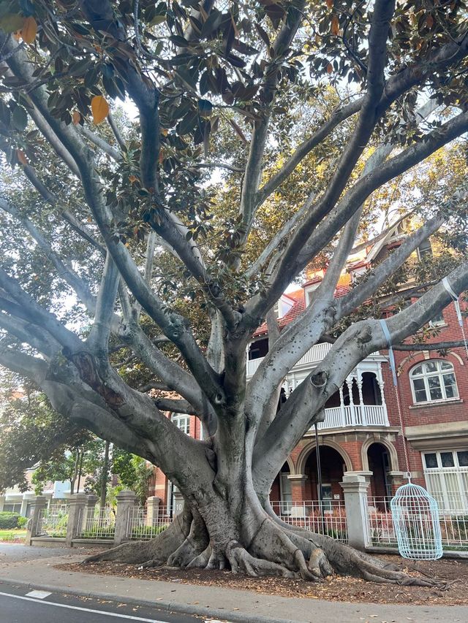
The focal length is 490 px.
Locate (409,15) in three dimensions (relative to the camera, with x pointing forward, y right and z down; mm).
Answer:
(6582, 2359, -3972)

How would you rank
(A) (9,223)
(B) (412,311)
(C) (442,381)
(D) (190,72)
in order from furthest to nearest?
(C) (442,381) → (A) (9,223) → (B) (412,311) → (D) (190,72)

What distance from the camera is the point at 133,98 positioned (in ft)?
15.5

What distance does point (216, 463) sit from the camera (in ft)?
34.9

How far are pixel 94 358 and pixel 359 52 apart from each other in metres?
6.26

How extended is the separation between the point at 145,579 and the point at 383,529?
20.0ft

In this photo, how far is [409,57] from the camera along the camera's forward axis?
23.1 feet

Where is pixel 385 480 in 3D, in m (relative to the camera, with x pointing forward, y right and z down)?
(21.83, 6.75, 7.55)

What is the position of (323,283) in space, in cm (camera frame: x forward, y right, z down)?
(1134, 207, -64)

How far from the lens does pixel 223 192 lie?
1432cm

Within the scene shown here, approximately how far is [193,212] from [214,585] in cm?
625

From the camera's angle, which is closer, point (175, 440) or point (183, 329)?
point (183, 329)

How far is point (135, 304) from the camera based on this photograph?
35.6 ft

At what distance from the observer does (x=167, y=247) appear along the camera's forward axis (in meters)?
13.1

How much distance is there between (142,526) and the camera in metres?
15.5

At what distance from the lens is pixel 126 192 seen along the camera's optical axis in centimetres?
630

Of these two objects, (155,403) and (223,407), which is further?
(155,403)

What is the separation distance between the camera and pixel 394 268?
11008 mm

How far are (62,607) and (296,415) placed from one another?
18.3ft

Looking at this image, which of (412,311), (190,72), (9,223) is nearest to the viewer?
(190,72)

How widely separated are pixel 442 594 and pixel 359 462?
1301cm

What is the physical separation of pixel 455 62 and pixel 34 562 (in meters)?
14.5

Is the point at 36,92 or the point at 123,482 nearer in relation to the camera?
the point at 36,92
